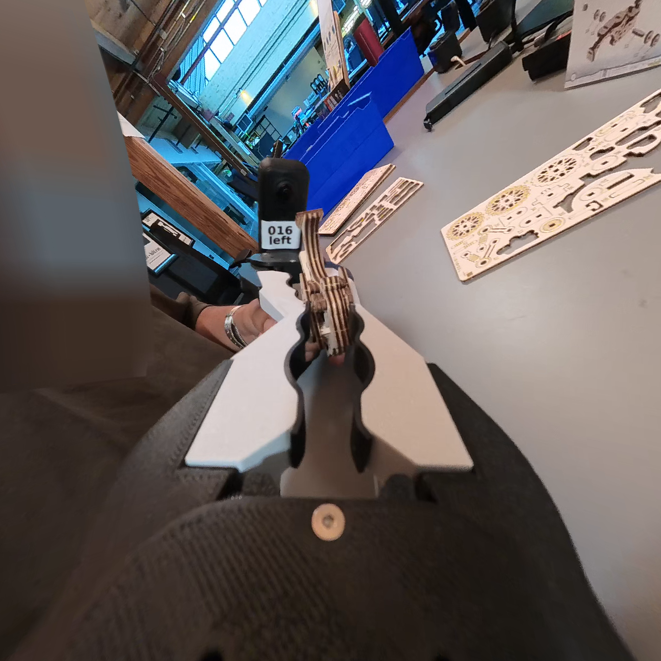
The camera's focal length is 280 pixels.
Query: Identify whichever of the blue bin at x=350, y=136 and the instruction sheet at x=608, y=39 lies farther from the camera. Return JSON.
Result: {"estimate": "blue bin"}
Query: Roughly how far is the instruction sheet at x=608, y=39 from the blue bin at x=350, y=136 in the actual scene? [centimetres] Return JSON.
Result: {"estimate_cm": 39.4}
Query: As seen in the photo, which lies farther from the camera: the spot at x=634, y=42 or the spot at x=271, y=399? Return JSON.
Result: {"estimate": "spot at x=634, y=42"}
Query: So how far away from us is the spot at x=197, y=42 in this picture? [centimetres] Return JSON.
Result: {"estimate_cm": 490.2}
Query: camera-to-spot at x=421, y=332 minus camera-to-spot at x=544, y=350? [centimetres] Return JSON.
Result: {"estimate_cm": 7.1}
